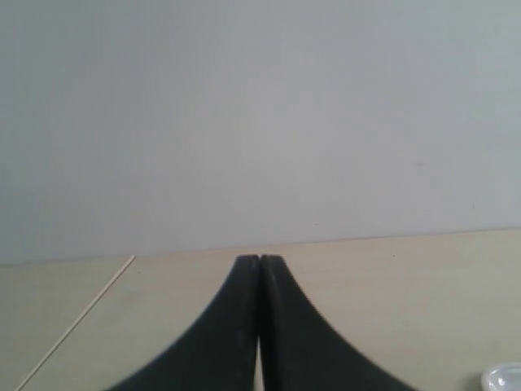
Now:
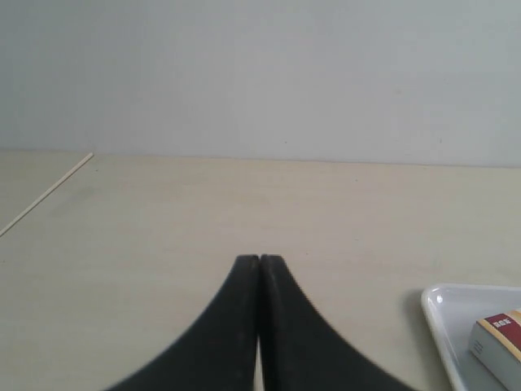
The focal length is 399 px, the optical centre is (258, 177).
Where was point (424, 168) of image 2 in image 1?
[463, 236]
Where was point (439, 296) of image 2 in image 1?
[500, 379]
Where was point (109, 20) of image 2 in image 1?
[145, 135]
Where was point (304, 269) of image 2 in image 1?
hidden
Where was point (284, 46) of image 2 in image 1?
[303, 137]
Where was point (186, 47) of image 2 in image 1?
[214, 149]
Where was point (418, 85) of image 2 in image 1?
[439, 157]
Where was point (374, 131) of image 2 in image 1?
[403, 205]
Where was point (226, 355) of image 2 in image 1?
on the gripper
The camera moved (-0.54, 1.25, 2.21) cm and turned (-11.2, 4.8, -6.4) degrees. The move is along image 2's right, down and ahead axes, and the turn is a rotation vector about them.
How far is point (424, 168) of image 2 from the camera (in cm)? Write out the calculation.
Match in image 1: (463, 236)
Lens distortion: small
Corrected for the turn = (463, 236) rotated by (11.2, -4.8, 6.4) degrees = (417, 176)
Parallax in y = 176 - 168 = 8 px, too small to triangulate
Depth by eye ≈ 66.4 cm
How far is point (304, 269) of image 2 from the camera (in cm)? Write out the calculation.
Match in image 1: hidden, so can't triangulate
Depth by eye ≈ 44.2 cm
